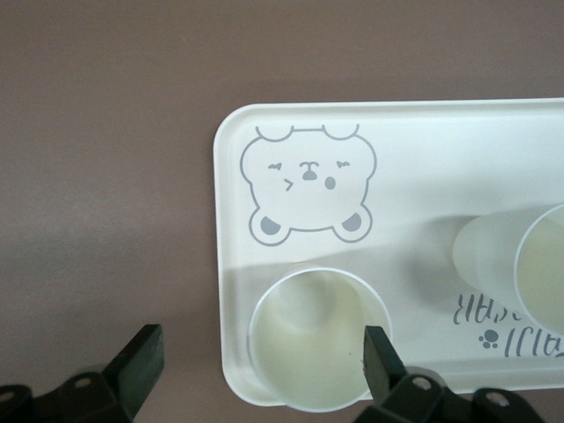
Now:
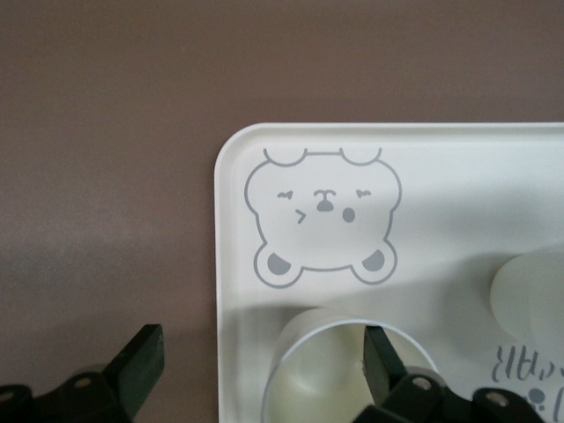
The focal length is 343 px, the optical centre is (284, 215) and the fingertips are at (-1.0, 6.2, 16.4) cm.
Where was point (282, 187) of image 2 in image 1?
[272, 159]
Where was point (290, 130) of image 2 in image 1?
[278, 110]
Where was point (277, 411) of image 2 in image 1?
[265, 347]
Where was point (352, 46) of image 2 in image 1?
[334, 33]
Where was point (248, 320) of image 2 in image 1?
[244, 274]
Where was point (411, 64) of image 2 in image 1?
[386, 48]
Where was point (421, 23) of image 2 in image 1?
[396, 10]
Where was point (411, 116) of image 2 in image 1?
[386, 95]
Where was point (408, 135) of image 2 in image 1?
[382, 112]
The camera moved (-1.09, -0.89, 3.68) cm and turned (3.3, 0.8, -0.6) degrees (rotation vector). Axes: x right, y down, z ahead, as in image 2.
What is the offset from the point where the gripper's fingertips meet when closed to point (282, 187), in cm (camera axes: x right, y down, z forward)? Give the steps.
Match in image 1: (272, 159)
Lens distortion: small
Without the rotation = (272, 159) rotated by (-3.3, -0.8, 0.6) degrees = (268, 179)
Shift in x = 268 - 282 = -14 px
Pixels from centre = 268 - 284 = -16 px
Depth = (focal length * move right - pixels from centre * move ahead) / shift = (343 * (-1.09) - (-16) * 3.68) / (-14) = (-373.87 - (-58.88)) / (-14) = -314.99 / (-14) = 22.5 cm
Right of the camera = (x - centre x) * depth / focal length = (282 - 284) * 22.5 / 343 = -0.1 cm
Down from the camera = (y - centre y) * depth / focal length = (187 - 215) * 22.5 / 343 = -1.8 cm
From the fingertips = (right, down, depth) - fingertips = (-0.1, -1.8, 22.5) - (-1.0, 6.2, 16.4) = (0.9, -8.0, 6.1) cm
Would the fingertips close on that exact spot? no
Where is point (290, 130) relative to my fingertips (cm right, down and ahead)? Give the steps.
Match in image 1: (278, 110)
Lens distortion: small
Without the rotation = (278, 110) rotated by (-3.3, -0.8, 0.6) degrees = (274, 131)
Shift in x = 274 - 290 = -16 px
Pixels from centre = 274 - 284 = -10 px
Depth = (focal length * move right - pixels from centre * move ahead) / shift = (343 * (-1.09) - (-10) * 3.68) / (-16) = (-373.87 - (-36.8)) / (-16) = -337.07 / (-16) = 21.1 cm
Right of the camera = (x - centre x) * depth / focal length = (290 - 284) * 21.1 / 343 = 0.4 cm
Down from the camera = (y - centre y) * depth / focal length = (130 - 215) * 21.1 / 343 = -5.2 cm
From the fingertips = (right, down, depth) - fingertips = (0.4, -5.2, 21.1) - (-1.0, 6.2, 16.4) = (1.4, -11.4, 4.7) cm
Would the fingertips close on that exact spot? no
